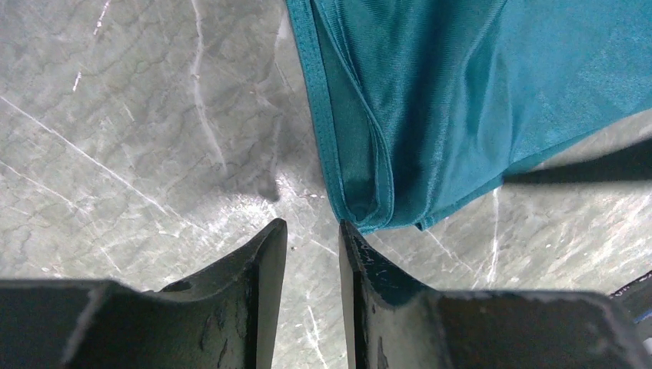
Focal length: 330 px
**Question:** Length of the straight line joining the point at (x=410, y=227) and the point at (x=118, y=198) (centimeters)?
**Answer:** 14.9

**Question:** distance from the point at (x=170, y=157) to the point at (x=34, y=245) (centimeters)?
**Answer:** 7.3

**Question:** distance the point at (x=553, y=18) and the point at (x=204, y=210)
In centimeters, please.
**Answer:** 18.3

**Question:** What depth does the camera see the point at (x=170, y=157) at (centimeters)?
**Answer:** 13.9

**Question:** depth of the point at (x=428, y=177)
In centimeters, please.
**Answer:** 16.7

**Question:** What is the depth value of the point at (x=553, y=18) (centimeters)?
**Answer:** 14.9

